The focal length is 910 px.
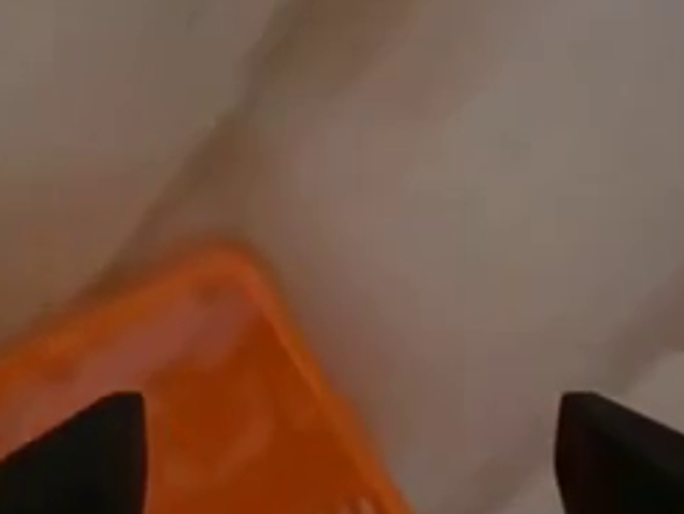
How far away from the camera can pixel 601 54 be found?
0.748 ft

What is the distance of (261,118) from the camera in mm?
228

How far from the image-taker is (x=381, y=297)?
248mm

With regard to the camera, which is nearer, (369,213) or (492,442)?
(369,213)

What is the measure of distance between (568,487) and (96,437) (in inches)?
2.11

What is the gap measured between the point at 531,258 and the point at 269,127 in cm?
7.9

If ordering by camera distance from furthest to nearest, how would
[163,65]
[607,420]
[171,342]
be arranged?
1. [171,342]
2. [163,65]
3. [607,420]

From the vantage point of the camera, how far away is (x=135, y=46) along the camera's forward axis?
220 millimetres

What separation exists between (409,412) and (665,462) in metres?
0.177

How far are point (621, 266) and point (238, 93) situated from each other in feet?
0.369

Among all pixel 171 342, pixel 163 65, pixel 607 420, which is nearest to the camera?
pixel 607 420

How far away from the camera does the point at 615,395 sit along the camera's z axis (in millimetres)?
264

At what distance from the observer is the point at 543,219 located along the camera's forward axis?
24.3 centimetres

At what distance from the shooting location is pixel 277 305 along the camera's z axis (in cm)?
24.4

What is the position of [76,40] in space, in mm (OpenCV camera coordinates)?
(-65, -53, 218)

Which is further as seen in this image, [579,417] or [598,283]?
[598,283]

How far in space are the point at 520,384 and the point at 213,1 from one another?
135 millimetres

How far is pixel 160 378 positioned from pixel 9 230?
0.188ft

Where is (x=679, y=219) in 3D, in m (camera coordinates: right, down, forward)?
(0.089, -0.010, 0.245)

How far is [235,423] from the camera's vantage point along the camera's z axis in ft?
0.840

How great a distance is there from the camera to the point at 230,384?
25.2 cm

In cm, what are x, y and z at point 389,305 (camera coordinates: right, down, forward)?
(1.3, 1.4, 24.9)
